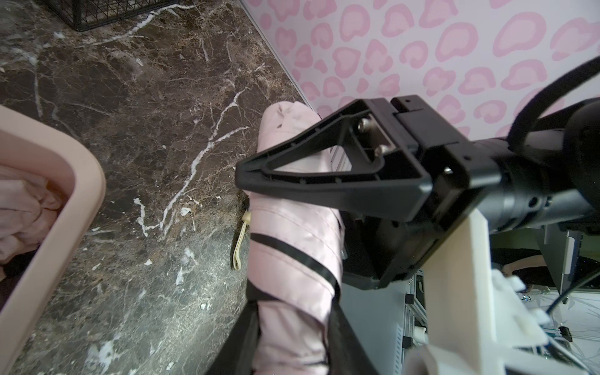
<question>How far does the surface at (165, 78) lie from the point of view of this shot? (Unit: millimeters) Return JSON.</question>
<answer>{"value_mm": 318}</answer>
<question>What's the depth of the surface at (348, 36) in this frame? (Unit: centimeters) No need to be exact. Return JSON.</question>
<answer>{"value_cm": 52}</answer>
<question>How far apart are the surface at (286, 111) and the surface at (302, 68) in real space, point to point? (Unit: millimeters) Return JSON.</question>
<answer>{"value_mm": 543}</answer>
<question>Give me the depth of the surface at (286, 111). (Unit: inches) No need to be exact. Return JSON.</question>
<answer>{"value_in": 5}</answer>
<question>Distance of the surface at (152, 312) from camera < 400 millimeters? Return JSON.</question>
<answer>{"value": true}</answer>
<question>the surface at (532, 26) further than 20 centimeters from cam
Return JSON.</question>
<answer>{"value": true}</answer>
